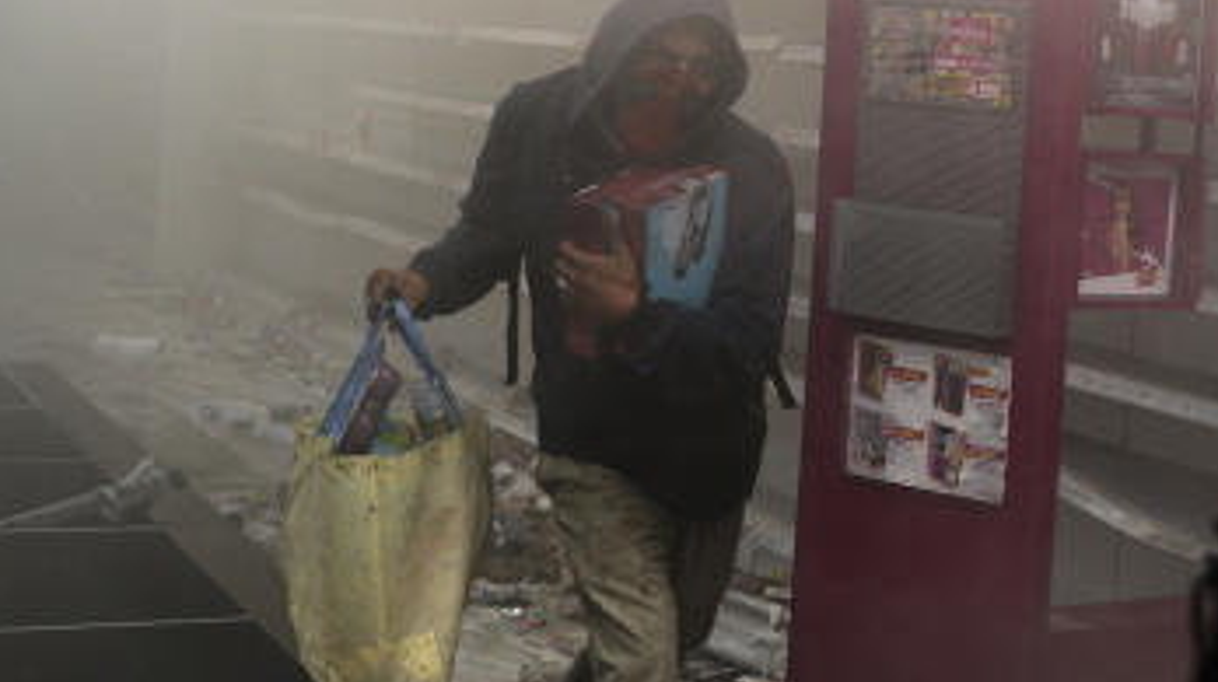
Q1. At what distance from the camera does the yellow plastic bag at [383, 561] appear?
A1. 3831 millimetres.

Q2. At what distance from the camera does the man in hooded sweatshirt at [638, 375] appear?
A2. 4260 millimetres.

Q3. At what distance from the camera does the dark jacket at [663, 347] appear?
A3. 4225 millimetres.

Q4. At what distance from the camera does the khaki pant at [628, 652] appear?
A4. 4300 millimetres.

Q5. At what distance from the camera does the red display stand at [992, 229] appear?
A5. 4067 millimetres.

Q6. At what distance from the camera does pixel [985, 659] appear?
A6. 4055 millimetres.

